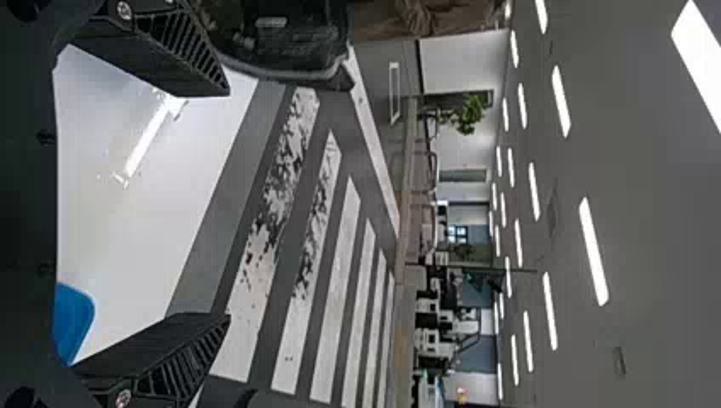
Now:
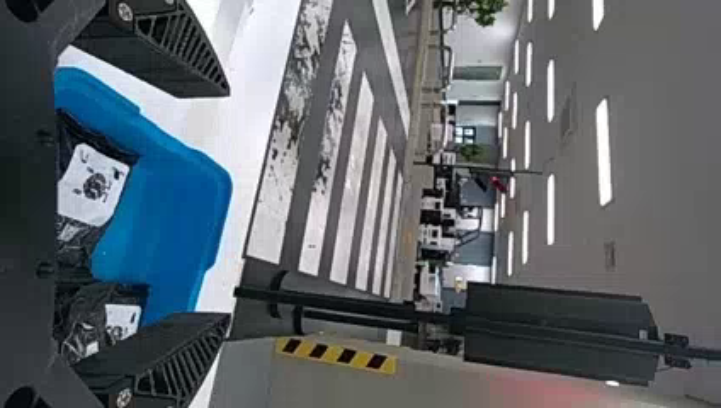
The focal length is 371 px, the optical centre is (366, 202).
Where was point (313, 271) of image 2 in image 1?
[290, 388]
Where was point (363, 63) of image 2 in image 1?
[348, 168]
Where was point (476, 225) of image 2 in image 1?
[476, 327]
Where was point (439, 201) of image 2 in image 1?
[434, 303]
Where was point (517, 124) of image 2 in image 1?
[507, 223]
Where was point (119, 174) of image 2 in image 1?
out of view
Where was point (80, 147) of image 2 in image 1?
out of view
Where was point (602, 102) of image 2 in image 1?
[583, 202]
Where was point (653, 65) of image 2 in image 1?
[624, 166]
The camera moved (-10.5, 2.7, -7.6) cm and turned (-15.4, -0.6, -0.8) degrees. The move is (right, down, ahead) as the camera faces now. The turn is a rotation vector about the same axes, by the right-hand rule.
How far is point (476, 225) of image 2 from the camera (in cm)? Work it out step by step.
In image 1: (476, 327)
Lens distortion: small
With the camera's turn undone = (476, 327) rotated by (15.4, 0.6, 0.8) degrees = (473, 225)
Shift in x = 473 − 476 = -3 px, too small to triangulate
Estimated depth ≈ 987.1 cm
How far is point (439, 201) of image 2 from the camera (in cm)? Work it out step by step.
In image 1: (434, 303)
Lens distortion: small
With the camera's turn undone = (434, 303) rotated by (15.4, 0.6, 0.8) degrees = (435, 202)
Shift in x = 435 − 439 = -4 px, too small to triangulate
Estimated depth ≈ 956.9 cm
